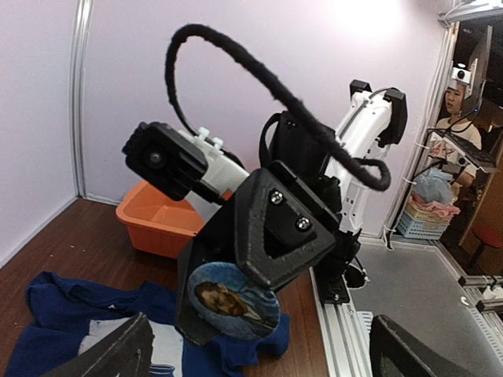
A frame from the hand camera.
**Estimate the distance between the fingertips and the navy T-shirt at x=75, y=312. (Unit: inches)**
17.2 inches

